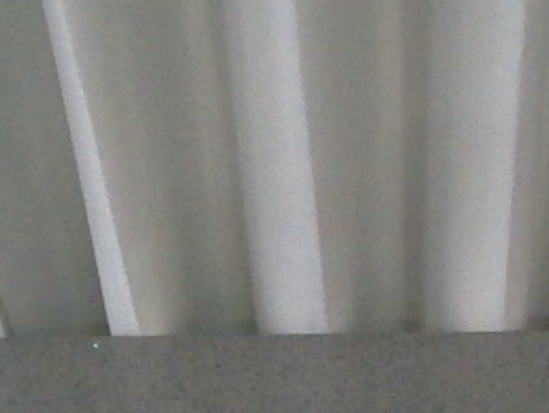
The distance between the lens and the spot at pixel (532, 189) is 58.4 centimetres.
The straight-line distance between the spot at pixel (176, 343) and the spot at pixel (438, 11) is 30.9 centimetres.
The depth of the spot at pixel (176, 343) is 65.4 centimetres.
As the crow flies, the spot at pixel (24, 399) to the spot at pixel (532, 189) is 38.3 centimetres.
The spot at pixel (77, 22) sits 54.9 centimetres from the camera.
